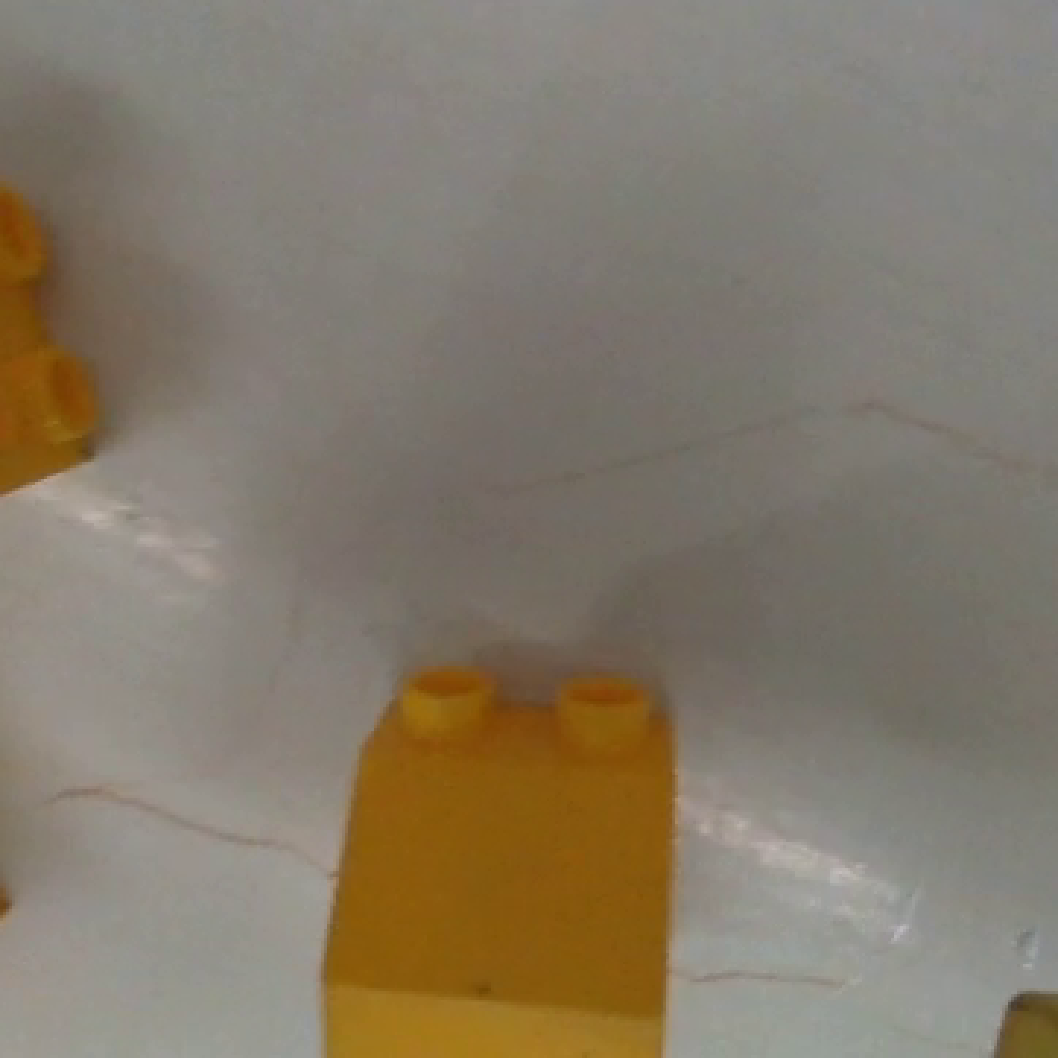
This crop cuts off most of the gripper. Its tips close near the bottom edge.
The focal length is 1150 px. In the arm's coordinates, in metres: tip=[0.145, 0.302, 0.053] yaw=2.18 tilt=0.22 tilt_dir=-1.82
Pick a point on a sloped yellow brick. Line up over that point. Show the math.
Sloped yellow brick: pixel (504, 901)
Going straight down, the gripper lands at: (491, 990)
Gap right in the picture ≈ 0.000 m
Gap up in the picture ≈ 0.005 m
Picture right, in the arm's axes = (cos(yaw), sin(yaw)) = (cos(2.18), sin(2.18)) = (-0.572, 0.820)
Picture up, in the arm's axes = (-sin(yaw), cos(yaw)) = (-0.820, -0.572)
Move = gap right × picture right + gap up × picture up = 0.000 × (-0.572, 0.820) + 0.005 × (-0.820, -0.572) = (-0.004, -0.003) m
Target = tip + move = (0.145, 0.302) + (-0.004, -0.003) = (0.141, 0.299) m
Length of the move = √((-0.004)² + (-0.003)²) = 0.005 m
Lined up already (within 0.02 m)? 0.005 < 0.02, so yes
